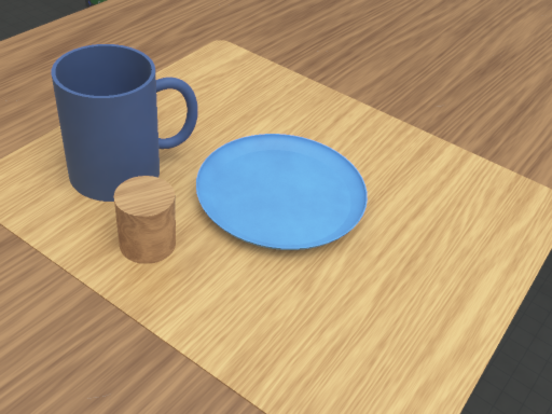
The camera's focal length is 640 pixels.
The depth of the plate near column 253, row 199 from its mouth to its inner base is 1 cm.
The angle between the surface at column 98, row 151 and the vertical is 0°.
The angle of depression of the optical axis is 43°.
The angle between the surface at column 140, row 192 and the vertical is 90°.
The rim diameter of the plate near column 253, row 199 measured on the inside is 15 cm.
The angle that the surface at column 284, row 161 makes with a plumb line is 90°.
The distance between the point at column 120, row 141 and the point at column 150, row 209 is 7 cm.
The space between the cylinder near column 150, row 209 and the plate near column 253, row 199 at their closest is 3 cm.
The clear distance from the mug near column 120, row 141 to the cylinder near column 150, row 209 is 3 cm.
